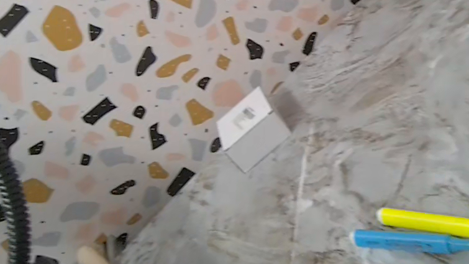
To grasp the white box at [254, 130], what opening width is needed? ~8.8 cm
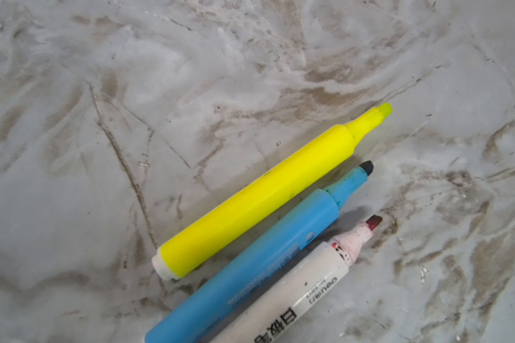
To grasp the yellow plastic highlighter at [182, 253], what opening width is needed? ~1.5 cm
